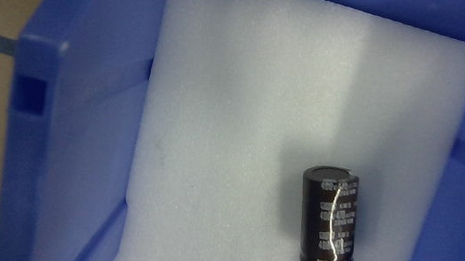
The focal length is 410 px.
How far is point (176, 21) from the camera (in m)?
0.239
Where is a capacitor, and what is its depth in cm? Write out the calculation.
Location: (330, 189)
Edge pixels: (301, 218), (355, 221)
Size in pixels = √((355 - 301)² + (221 - 218)²) = 54 px
Real size ≈ 3.2 cm
Depth = focal length × real size / size in pixels = 410 × 3.2 / 54 = 24.3 cm
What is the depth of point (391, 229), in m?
0.274
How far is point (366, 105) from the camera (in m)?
0.256
